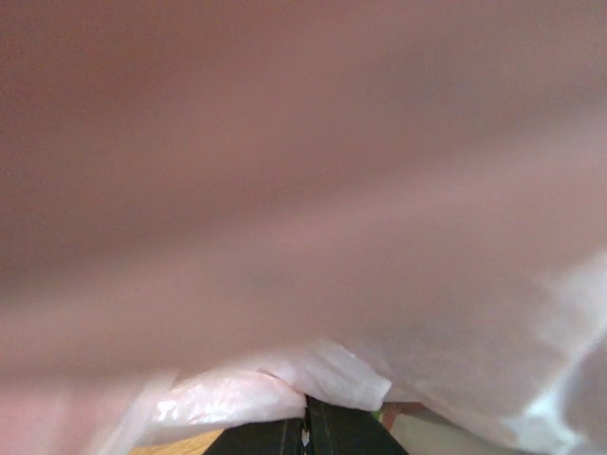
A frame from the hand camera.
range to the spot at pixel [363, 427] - 5 cm
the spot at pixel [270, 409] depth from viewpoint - 6 cm
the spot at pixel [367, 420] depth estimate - 6 cm
